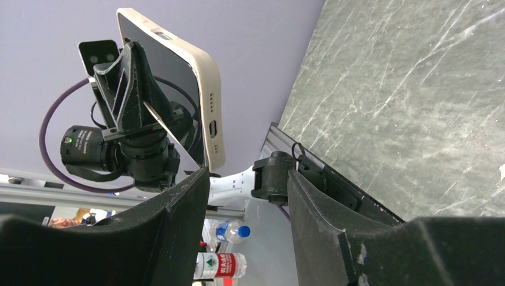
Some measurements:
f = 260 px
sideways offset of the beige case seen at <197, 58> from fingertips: Left by 0.023 m.
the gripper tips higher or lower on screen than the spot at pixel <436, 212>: Higher.
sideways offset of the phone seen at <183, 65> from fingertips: Left by 0.033 m.
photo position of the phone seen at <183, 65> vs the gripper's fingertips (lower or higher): Higher.
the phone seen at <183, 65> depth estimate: 0.136 m.
